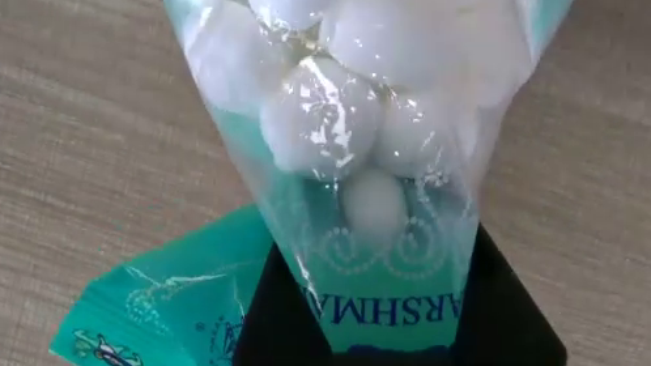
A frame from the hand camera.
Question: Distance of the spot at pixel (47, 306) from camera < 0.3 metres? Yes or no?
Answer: yes

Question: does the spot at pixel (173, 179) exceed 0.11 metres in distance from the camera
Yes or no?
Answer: yes

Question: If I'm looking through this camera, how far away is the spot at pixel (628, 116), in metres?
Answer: about 0.163 metres

